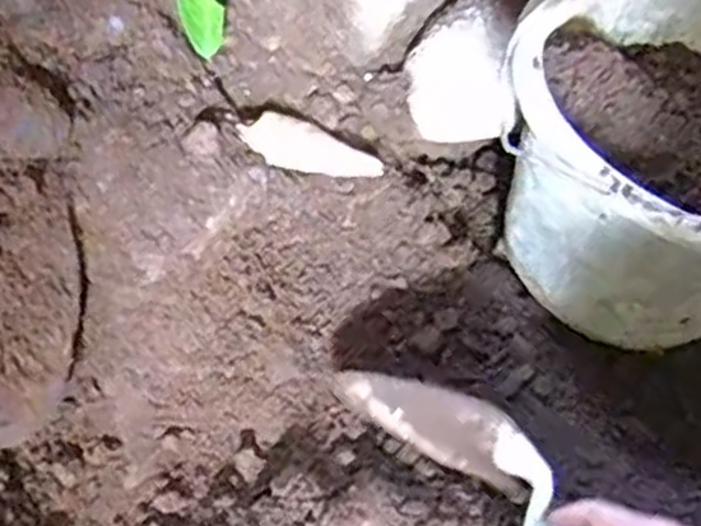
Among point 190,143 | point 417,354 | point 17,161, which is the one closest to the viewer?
point 17,161

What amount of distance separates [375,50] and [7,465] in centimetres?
37.2

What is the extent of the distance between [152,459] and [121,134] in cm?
21.0

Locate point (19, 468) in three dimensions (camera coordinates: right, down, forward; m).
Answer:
(-0.199, 0.122, 0.513)

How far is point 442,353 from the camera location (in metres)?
0.602

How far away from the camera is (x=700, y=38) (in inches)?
23.43

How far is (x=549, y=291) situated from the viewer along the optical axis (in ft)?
1.898

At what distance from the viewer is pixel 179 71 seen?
1.871 ft

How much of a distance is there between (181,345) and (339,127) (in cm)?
19.2

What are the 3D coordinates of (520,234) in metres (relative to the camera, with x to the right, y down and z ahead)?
(0.114, -0.020, 0.581)

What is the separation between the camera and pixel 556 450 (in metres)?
0.572

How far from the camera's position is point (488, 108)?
595mm

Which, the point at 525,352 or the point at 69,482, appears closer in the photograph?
the point at 69,482

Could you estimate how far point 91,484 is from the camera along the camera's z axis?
1.759 feet

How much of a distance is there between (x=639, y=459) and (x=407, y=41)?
32.8cm

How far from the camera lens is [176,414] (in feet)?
1.822

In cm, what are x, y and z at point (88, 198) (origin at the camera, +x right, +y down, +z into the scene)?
(-16.1, -4.0, 51.8)

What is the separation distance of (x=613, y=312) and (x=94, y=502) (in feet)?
1.140

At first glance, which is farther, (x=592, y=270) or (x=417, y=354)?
(x=417, y=354)

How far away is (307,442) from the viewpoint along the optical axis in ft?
1.837

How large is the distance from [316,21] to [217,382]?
0.861ft

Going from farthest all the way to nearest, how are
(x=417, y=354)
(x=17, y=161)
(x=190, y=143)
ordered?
(x=417, y=354) → (x=190, y=143) → (x=17, y=161)
